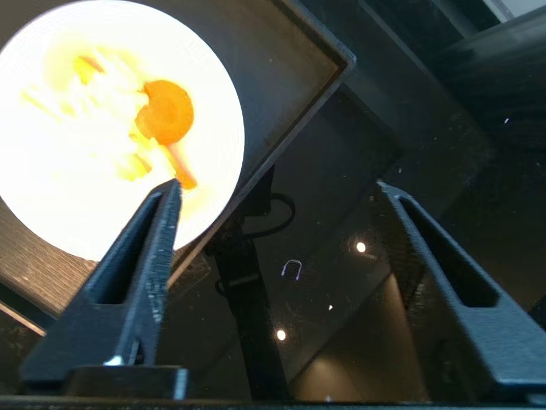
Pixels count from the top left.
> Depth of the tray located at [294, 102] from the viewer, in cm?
Around 22 centimetres.
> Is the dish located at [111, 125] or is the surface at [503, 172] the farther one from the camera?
The surface at [503, 172].
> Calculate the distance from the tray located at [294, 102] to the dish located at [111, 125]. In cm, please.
Around 10 centimetres.
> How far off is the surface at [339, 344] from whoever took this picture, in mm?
Around 251 millimetres.
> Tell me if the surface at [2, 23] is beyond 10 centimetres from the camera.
Yes.
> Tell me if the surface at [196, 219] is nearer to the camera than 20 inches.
Yes.
